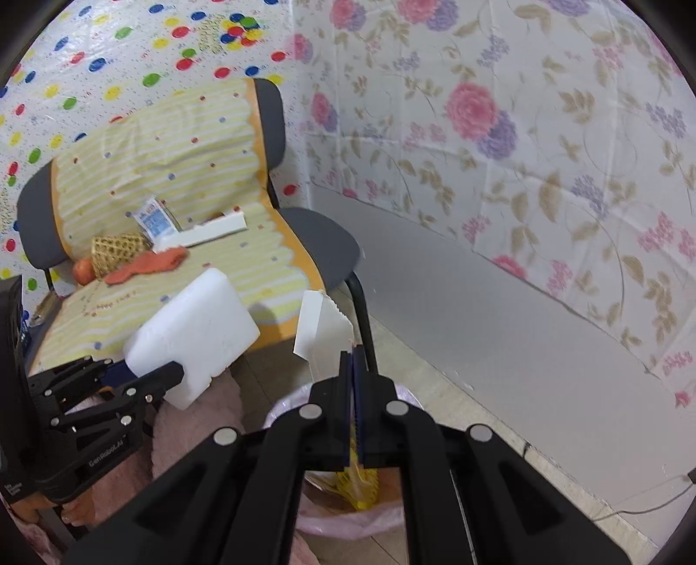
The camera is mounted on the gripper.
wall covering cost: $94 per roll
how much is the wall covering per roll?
$94
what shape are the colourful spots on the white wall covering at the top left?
round dots
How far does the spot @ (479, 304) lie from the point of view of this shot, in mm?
530
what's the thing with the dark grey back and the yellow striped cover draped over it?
a chair or bench seat
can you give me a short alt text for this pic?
black robot grippers and a white piece over a lined bin, in a room with patterned wall coverings.
